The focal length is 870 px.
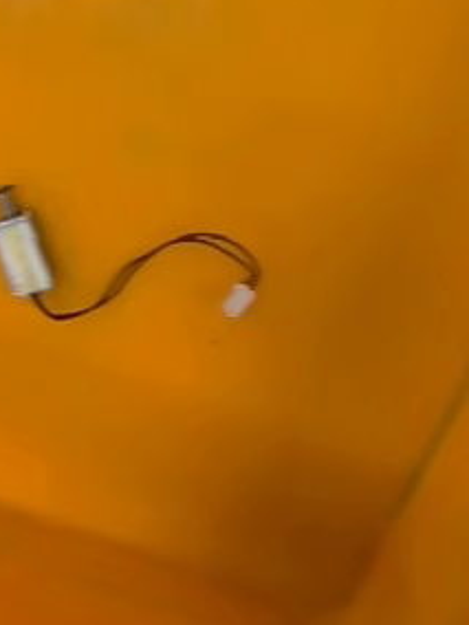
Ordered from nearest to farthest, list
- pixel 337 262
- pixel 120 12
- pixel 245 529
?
1. pixel 120 12
2. pixel 337 262
3. pixel 245 529

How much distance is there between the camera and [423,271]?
0.245 m

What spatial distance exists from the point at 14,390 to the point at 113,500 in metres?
0.046

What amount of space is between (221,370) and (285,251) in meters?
0.038

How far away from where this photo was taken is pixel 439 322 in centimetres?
25.0

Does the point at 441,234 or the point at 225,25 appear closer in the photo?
the point at 225,25

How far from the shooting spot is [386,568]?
266 mm

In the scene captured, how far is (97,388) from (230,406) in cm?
3.8

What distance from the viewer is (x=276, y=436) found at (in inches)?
10.07

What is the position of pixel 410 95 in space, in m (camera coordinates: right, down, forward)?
(0.044, -0.055, 0.230)

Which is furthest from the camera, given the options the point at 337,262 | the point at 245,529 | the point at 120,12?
the point at 245,529

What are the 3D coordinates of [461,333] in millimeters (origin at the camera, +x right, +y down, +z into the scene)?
(63, 6, 252)

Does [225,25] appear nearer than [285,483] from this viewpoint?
Yes

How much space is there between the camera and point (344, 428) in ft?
0.844

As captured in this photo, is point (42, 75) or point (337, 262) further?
point (337, 262)

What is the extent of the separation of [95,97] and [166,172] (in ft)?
0.086

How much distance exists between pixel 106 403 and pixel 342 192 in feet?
0.287

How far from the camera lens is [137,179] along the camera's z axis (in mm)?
228

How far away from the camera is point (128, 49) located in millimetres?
218

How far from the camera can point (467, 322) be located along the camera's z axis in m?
0.251

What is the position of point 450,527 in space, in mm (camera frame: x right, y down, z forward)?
(59, 59, 244)

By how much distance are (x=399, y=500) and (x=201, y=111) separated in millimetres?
130

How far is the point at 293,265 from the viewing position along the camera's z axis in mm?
240
